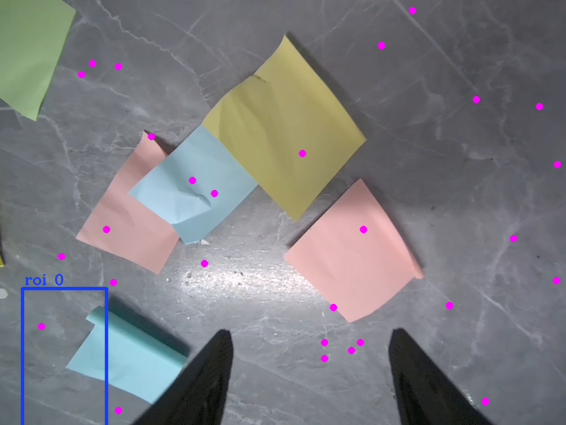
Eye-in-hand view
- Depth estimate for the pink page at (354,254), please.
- 164 mm
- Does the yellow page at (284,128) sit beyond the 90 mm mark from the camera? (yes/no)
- Yes
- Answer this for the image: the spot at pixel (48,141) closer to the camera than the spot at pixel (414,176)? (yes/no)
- No
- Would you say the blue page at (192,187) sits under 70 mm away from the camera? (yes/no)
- No
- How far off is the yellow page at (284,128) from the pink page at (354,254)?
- 92 mm
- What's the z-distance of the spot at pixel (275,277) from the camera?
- 178 mm
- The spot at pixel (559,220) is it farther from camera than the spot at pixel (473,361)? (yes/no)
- No
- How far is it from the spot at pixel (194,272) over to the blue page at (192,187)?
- 62 mm
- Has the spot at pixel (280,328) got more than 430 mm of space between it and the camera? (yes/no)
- No
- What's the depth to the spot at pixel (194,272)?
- 187 mm
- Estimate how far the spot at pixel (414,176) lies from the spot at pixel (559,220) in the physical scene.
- 100 mm
